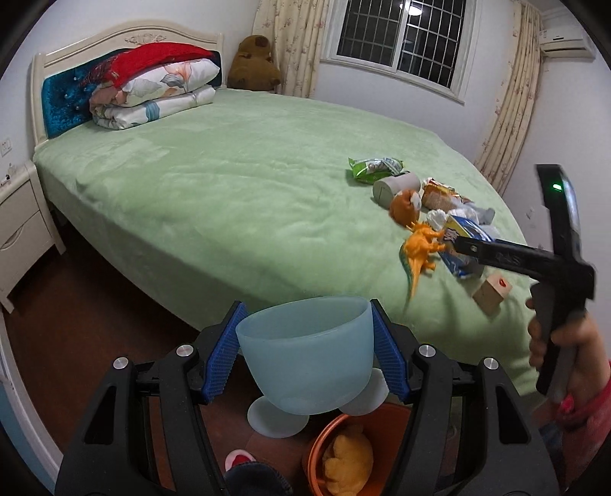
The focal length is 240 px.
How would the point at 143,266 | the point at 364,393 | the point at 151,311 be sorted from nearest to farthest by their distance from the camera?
1. the point at 364,393
2. the point at 143,266
3. the point at 151,311

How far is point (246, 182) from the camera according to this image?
13.97 inches

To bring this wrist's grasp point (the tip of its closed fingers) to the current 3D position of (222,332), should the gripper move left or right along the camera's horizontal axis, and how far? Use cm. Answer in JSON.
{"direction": "left", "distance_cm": 3.5}

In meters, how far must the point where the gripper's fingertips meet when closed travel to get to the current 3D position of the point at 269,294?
0.138

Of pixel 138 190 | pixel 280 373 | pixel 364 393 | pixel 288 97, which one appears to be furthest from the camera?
pixel 288 97

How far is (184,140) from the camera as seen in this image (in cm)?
53.3

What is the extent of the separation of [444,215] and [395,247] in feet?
0.387

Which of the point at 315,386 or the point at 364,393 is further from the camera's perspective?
the point at 364,393

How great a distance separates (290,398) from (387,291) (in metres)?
0.178

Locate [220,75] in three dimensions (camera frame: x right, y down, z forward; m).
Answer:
(-0.794, -1.571, 1.607)

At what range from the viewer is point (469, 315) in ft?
0.705

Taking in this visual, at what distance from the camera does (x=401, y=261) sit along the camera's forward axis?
26.3 cm

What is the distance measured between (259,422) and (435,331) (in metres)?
0.205

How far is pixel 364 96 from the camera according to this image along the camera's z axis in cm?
198.1

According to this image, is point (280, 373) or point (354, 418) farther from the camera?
point (354, 418)

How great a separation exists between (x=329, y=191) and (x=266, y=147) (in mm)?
252

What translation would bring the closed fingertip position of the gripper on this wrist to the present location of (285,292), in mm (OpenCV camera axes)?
(-24, 15, 124)

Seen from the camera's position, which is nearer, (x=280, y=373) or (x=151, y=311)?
(x=280, y=373)

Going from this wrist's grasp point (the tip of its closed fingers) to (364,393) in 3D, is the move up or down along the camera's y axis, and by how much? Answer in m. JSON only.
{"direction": "down", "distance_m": 0.047}

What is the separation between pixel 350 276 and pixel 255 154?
35.6 cm

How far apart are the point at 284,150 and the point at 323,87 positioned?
6.974 feet

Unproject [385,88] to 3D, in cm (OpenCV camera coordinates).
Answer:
(78.4, -159.6, 186.4)

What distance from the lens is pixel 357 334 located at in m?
0.086

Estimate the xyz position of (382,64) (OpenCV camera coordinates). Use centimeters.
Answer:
(80.5, -196.1, 184.7)

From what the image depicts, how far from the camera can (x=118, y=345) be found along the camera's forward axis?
0.541 meters

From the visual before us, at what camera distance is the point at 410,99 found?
1.834 metres

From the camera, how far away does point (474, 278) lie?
253mm
